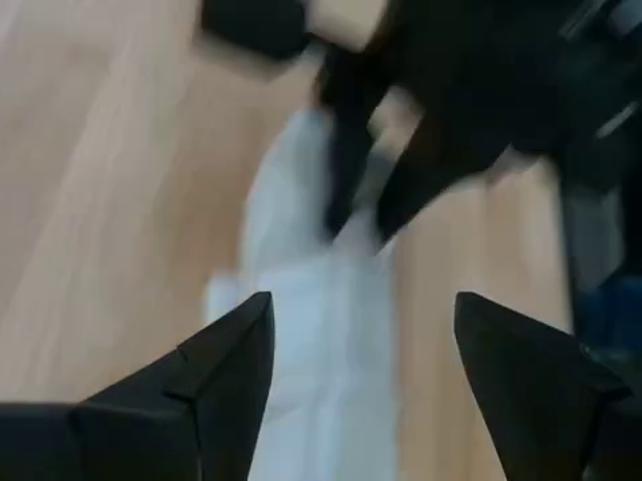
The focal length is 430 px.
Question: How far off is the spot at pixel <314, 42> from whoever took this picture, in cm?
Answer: Its depth is about 17.6 centimeters.

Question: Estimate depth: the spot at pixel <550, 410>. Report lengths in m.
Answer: Roughly 0.069 meters.

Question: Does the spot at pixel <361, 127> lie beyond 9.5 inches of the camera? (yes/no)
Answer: No.

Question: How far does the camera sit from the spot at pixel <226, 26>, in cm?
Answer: Maybe 15.7 centimeters.

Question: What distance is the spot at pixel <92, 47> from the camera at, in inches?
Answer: Somewhere near 9.2 inches.

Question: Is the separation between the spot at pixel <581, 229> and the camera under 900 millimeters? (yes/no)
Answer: Yes.

